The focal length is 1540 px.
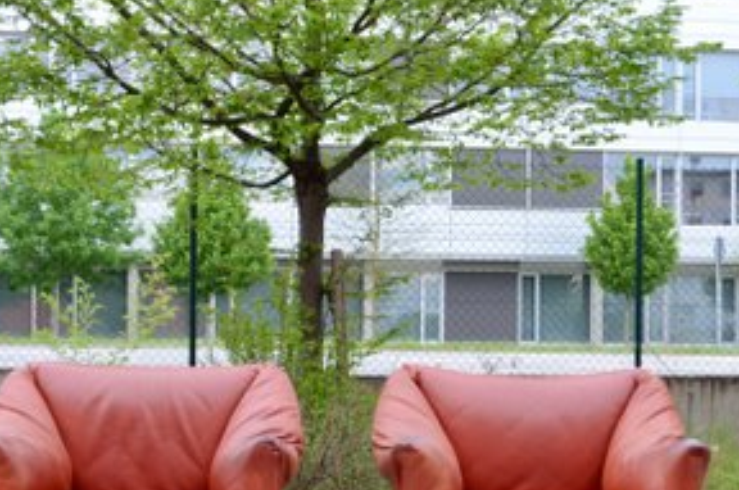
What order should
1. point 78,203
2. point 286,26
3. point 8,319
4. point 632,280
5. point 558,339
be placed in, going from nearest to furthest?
point 286,26
point 632,280
point 558,339
point 8,319
point 78,203

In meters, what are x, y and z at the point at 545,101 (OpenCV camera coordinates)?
(1.09, -0.89, 9.59)

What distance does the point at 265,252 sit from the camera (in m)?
11.3

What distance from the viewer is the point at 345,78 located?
892cm

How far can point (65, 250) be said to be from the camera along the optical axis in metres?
25.1

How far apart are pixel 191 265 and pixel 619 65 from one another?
10.9 ft

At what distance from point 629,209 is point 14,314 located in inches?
340

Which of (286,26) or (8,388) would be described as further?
(286,26)

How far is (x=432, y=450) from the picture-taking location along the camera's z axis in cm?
482

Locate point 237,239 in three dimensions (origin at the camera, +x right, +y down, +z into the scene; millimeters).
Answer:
(-1182, -45, 13720)

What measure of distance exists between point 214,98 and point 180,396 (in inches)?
153

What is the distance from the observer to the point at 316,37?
854cm

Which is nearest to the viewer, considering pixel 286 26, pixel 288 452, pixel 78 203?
pixel 288 452

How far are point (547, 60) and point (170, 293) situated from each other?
2768 mm

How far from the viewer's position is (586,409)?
214 inches

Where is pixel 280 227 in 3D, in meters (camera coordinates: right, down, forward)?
(-0.84, -0.17, 14.58)

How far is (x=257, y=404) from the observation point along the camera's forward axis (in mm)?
5266

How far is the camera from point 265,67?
29.5 ft

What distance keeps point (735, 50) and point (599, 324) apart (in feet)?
85.1

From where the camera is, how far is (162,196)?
36.0ft

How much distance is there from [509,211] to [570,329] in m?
5.95

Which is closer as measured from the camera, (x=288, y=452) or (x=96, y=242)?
(x=288, y=452)

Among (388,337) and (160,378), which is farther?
(388,337)
